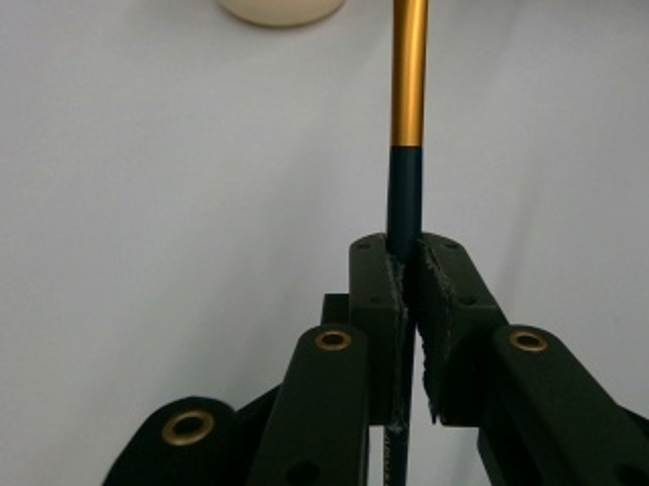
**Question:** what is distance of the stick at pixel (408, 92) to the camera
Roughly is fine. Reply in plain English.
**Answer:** Around 9 cm.

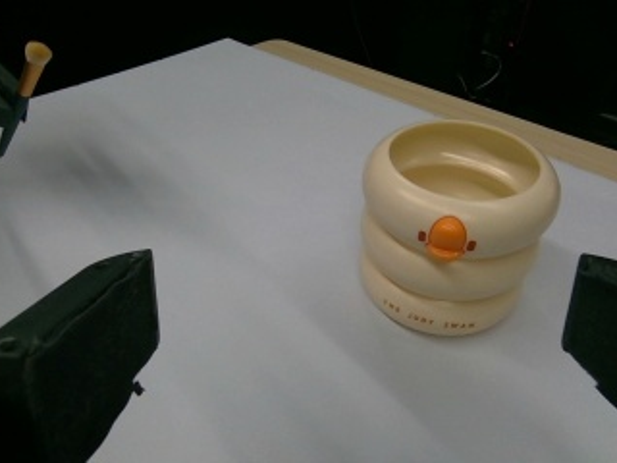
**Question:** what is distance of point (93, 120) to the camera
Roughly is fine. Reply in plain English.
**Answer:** Around 49 cm.

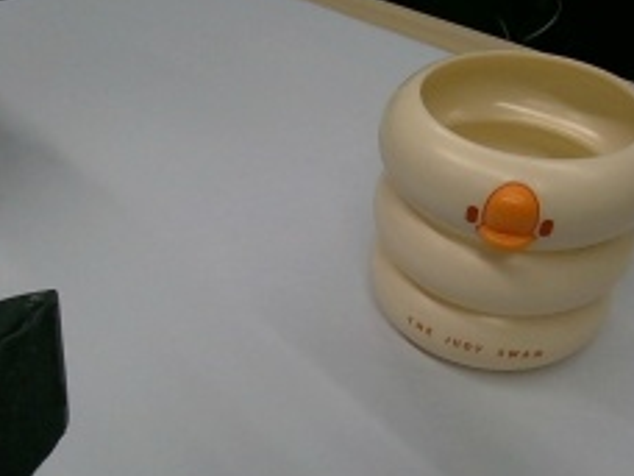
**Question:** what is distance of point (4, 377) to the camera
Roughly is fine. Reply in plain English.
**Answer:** Around 7 cm.

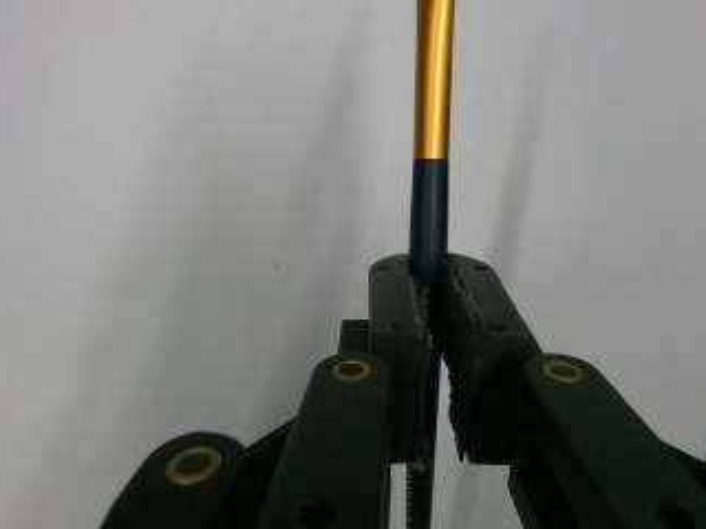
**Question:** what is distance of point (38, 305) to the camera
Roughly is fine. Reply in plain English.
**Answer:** Around 18 cm.

